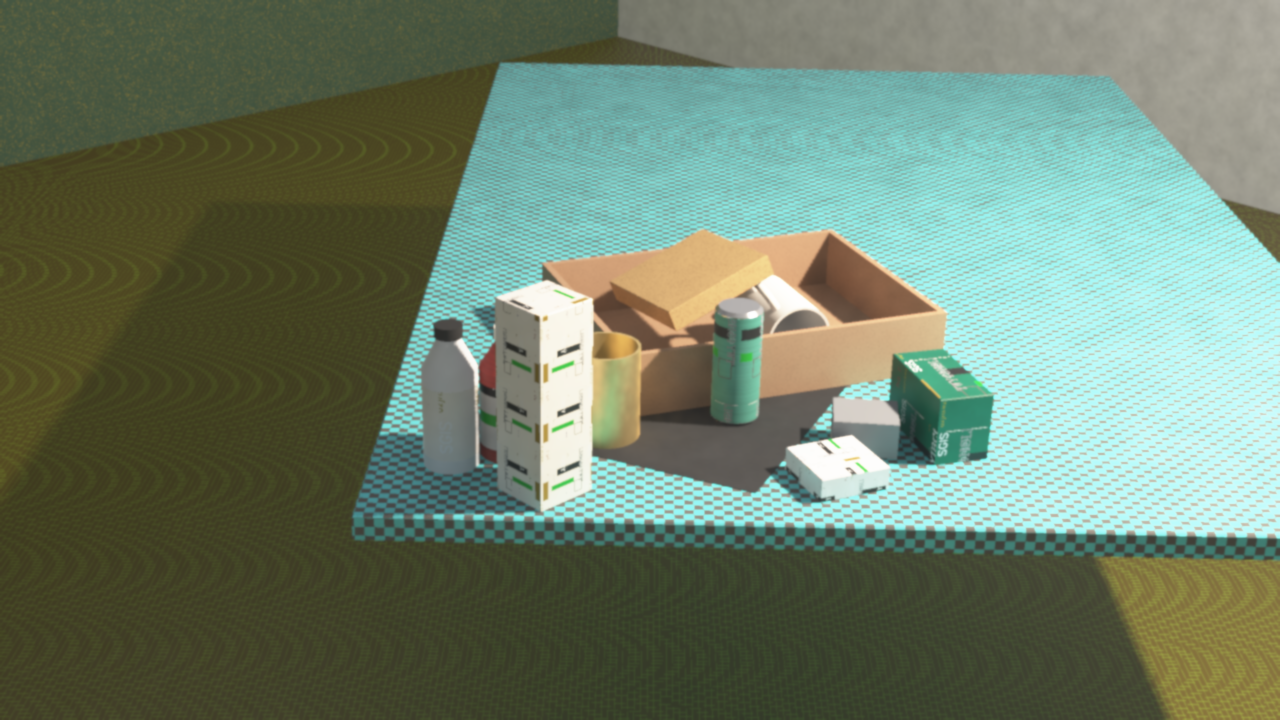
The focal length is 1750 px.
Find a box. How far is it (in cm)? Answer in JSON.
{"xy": [544, 394], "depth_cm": 169.8}
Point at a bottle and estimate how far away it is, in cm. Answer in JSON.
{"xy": [450, 402], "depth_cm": 178.3}
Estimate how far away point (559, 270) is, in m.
2.172
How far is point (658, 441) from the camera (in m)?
1.893
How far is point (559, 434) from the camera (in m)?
1.731
